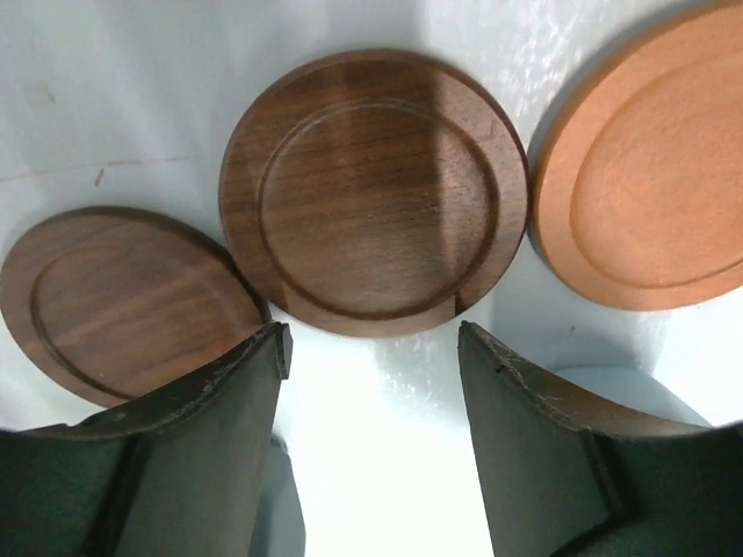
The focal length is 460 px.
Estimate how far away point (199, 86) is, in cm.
11.9
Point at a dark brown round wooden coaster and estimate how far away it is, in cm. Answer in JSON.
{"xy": [373, 182], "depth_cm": 12.4}
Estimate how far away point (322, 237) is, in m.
0.13
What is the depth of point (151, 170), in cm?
13.2
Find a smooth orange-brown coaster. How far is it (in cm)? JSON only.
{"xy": [639, 211], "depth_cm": 13.4}
